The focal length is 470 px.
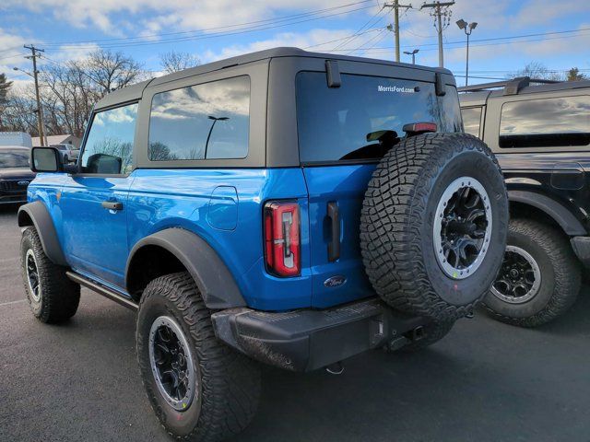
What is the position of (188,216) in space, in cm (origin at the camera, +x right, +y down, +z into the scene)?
(-56, -2, 243)

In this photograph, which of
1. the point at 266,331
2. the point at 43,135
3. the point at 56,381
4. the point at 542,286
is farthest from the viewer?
the point at 43,135

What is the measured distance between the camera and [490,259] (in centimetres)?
249

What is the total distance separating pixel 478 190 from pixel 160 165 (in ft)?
5.98

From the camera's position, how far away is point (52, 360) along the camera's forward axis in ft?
11.9

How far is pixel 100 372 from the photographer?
3416 millimetres

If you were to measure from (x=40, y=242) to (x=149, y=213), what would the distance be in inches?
79.2

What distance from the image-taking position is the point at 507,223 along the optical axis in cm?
256

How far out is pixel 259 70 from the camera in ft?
7.44

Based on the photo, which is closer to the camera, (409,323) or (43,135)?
(409,323)

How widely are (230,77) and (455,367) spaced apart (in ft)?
8.39

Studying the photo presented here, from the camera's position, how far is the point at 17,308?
15.8ft

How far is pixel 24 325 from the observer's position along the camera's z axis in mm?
4348

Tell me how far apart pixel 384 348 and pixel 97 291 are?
7.26ft

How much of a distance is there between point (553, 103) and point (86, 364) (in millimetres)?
4464

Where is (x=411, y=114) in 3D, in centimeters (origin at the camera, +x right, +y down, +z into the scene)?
(70, -64, 282)

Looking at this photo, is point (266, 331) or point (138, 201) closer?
point (266, 331)

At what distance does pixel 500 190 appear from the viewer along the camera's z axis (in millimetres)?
2494

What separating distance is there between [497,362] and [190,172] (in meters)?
2.63

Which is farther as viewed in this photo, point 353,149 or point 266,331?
point 353,149

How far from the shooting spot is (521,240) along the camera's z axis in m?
4.02

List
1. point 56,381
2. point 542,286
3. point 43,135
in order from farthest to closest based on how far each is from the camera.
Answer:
point 43,135 > point 542,286 > point 56,381

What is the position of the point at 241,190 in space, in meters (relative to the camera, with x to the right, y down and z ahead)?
(-0.25, -0.14, 2.18)
